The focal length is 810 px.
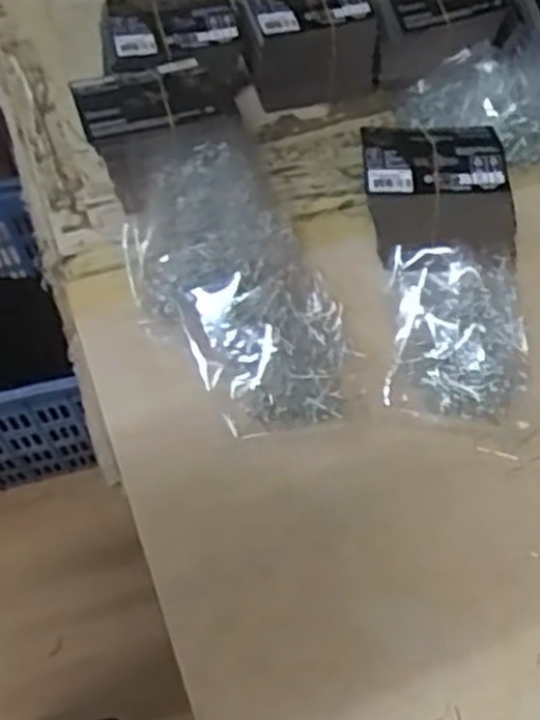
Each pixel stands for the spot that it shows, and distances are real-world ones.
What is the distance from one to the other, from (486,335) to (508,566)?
15.5 cm

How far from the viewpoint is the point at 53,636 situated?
44.97 inches

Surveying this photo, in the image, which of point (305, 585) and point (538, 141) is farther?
point (538, 141)

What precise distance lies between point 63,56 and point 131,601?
0.723 metres

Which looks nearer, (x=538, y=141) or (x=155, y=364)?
(x=155, y=364)

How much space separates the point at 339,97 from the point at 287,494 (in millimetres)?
368

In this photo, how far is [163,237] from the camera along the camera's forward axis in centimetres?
56.1

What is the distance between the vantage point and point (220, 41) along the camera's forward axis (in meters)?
0.660

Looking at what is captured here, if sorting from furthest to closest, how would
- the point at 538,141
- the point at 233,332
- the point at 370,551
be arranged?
the point at 538,141 → the point at 233,332 → the point at 370,551

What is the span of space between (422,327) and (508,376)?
6.6cm

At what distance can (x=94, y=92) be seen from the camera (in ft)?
2.007

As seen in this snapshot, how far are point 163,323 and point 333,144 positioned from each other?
0.233 metres

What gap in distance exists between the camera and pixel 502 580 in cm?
45.3

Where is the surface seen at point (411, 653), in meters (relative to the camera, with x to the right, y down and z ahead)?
(0.078, 0.162, 0.432)

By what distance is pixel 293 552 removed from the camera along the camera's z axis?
470mm

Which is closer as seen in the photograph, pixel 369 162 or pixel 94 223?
pixel 369 162

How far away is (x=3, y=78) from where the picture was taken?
751 mm

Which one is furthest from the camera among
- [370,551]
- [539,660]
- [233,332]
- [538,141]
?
[538,141]

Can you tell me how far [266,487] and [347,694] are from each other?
0.134 metres

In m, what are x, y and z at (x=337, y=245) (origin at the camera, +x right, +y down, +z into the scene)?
(0.051, -0.084, 0.602)

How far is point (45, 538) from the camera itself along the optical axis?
4.024ft

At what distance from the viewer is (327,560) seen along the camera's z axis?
467mm

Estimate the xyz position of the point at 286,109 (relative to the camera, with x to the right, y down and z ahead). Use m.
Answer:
(0.016, -0.210, 0.704)
